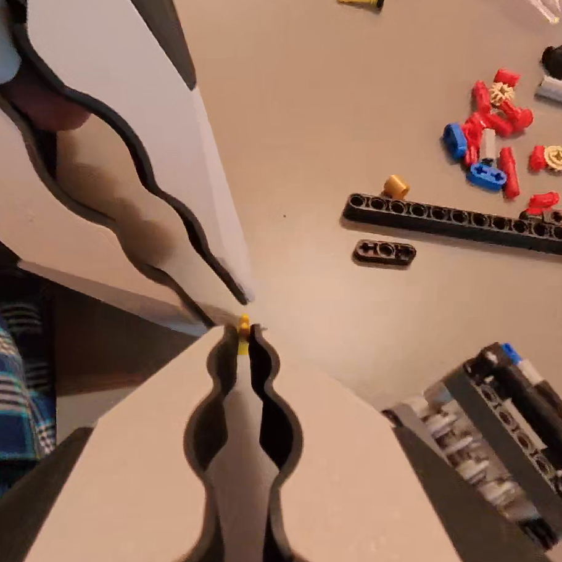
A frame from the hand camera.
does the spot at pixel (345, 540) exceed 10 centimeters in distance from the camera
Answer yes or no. no
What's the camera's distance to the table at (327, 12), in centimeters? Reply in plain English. The range from the camera to the table at (327, 12) is 27.5 centimeters.
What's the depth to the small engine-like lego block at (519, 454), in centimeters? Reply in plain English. The z-distance from the camera to the small engine-like lego block at (519, 454) is 13.6 centimeters.
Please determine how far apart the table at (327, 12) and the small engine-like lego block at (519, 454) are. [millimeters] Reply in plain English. As the crow flies, the table at (327, 12) to the small engine-like lego block at (519, 454) is 226 millimeters.
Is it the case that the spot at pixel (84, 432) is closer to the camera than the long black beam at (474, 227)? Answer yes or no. yes
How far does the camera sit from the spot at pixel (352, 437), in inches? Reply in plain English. In this image, the depth of the spot at pixel (352, 437) is roughly 3.5 inches.
